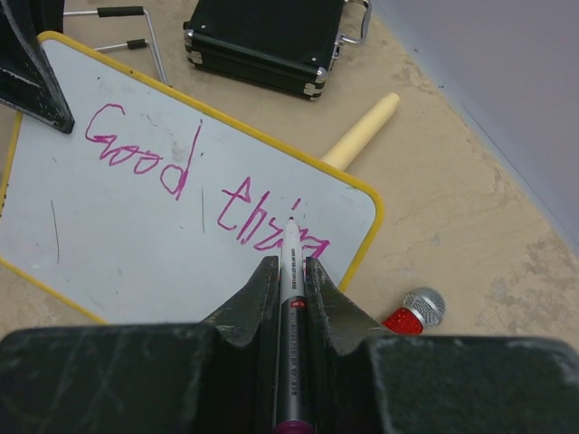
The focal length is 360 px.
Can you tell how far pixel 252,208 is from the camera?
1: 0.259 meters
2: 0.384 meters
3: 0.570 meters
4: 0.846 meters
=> 1
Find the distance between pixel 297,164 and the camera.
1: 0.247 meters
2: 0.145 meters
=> 1
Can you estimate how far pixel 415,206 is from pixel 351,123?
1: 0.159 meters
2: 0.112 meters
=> 1
